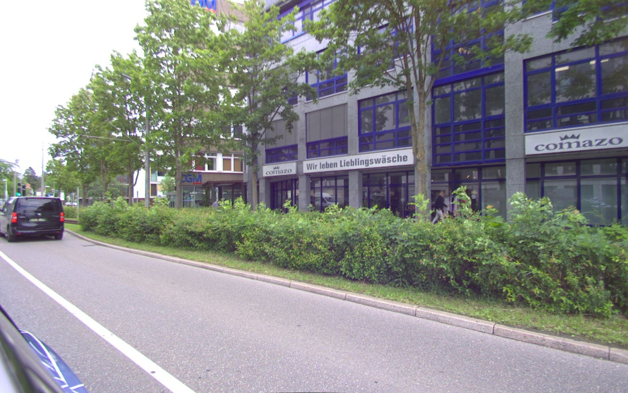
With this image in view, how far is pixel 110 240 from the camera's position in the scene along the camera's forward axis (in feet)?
43.7

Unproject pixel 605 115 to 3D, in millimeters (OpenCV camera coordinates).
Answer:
(10079, -2649, 11102)

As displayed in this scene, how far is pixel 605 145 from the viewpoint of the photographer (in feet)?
35.6

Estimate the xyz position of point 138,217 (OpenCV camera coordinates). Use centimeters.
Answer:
(-617, 77, 1179)

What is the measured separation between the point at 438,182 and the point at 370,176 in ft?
14.0

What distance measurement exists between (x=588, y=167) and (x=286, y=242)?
13951 millimetres

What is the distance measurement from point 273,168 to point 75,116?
27681 mm

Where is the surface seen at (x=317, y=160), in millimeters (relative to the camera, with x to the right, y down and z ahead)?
(472, -1948, 18966)

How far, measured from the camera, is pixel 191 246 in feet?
32.6

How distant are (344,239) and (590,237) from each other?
11.1 ft

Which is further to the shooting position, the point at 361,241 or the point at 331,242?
the point at 331,242

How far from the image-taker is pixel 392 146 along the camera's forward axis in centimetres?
1625

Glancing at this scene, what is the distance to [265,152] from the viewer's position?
22391mm

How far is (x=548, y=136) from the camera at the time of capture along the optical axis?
11843 mm

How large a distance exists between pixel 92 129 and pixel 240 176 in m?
14.2

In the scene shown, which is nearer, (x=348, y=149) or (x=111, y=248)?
(x=111, y=248)

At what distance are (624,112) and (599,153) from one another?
9.53 feet

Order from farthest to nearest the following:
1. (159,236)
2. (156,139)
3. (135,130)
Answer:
(135,130)
(156,139)
(159,236)

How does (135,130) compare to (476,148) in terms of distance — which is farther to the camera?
(135,130)

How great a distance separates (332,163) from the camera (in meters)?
18.3

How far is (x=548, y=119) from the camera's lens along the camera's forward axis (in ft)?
39.8

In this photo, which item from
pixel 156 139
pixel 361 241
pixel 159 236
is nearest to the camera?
pixel 361 241

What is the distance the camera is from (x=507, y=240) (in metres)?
4.66
